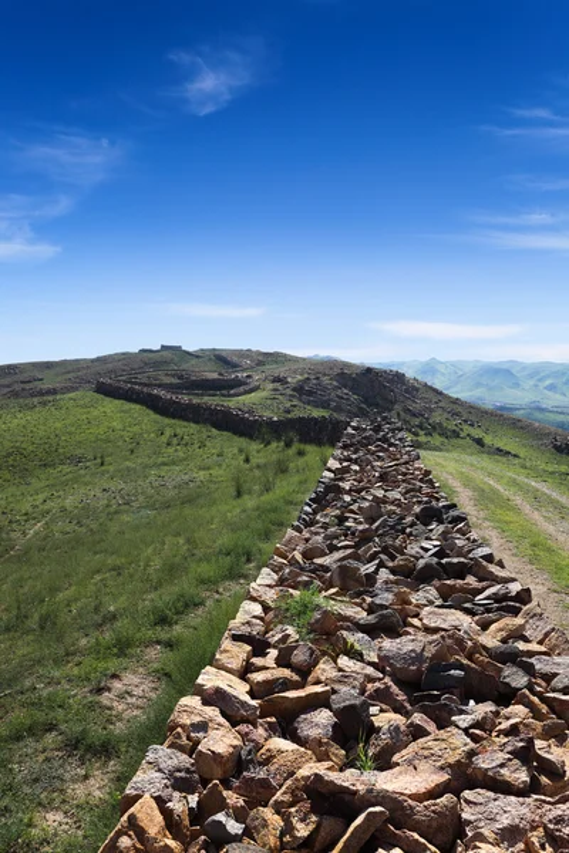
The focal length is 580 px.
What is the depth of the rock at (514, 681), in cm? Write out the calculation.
Endpoints: (498, 680), (531, 680)
True span ≈ 26.6 cm
Apparent span = 531 - 498 = 33 px
Depth = focal length · true span / apparent span = 580 · 26.6 / 33 = 467.5 cm
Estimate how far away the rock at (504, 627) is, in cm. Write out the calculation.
Endpoints: (484, 636), (525, 622)
True span ≈ 43.2 cm
Apparent span = √((525 - 484)² + (636 - 622)²) = 43 px
Depth = focal length · true span / apparent span = 580 · 43.2 / 43 = 582.7 cm
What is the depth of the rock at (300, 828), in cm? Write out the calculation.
Endpoints: (300, 802), (300, 848)
True span ≈ 25.8 cm
Apparent span = 848 - 802 = 46 px
Depth = focal length · true span / apparent span = 580 · 25.8 / 46 = 325.3 cm
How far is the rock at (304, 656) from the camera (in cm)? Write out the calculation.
Endpoints: (313, 645), (294, 670)
True span ≈ 27.5 cm
Apparent span = √((313 - 294)² + (670 - 645)²) = 31 px
Depth = focal length · true span / apparent span = 580 · 27.5 / 31 = 514.5 cm
